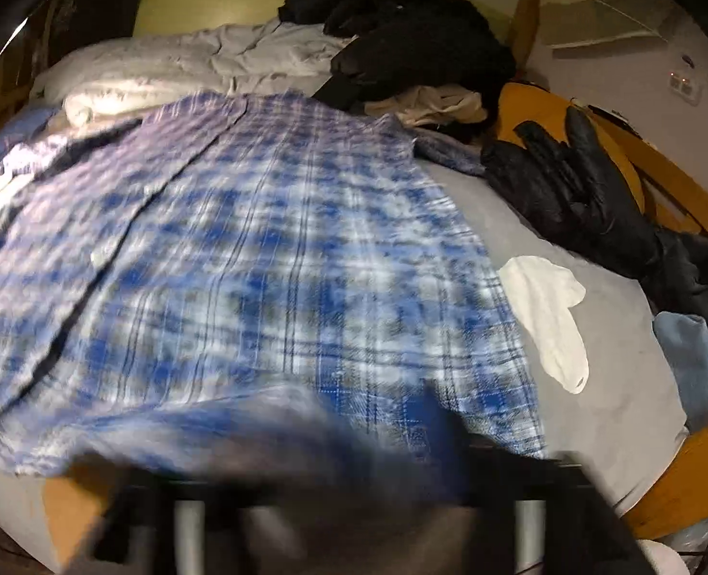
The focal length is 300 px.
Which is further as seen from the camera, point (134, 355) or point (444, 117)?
point (444, 117)

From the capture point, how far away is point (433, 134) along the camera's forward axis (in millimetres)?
585

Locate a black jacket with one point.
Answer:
(409,43)

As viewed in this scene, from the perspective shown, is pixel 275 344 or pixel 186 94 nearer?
pixel 275 344

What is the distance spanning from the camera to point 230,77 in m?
0.57

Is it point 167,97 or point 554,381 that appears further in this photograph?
point 167,97

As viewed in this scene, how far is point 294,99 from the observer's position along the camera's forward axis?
49.2 cm

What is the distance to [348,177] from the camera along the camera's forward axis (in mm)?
285

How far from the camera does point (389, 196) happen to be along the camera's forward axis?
0.864ft

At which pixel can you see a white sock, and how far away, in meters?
(554, 312), 0.204 meters

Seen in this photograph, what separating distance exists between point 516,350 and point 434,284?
0.07m

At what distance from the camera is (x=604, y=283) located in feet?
0.88

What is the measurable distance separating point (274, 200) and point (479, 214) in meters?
0.20

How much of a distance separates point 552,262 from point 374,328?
22.5cm

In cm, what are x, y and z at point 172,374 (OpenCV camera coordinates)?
(-8.9, 4.1, 12.0)

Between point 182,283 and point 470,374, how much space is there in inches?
6.84

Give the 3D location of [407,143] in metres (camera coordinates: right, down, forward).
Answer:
(0.078, -0.214, 0.396)

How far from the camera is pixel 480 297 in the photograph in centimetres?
18.1

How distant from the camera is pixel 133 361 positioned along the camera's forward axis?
0.386ft
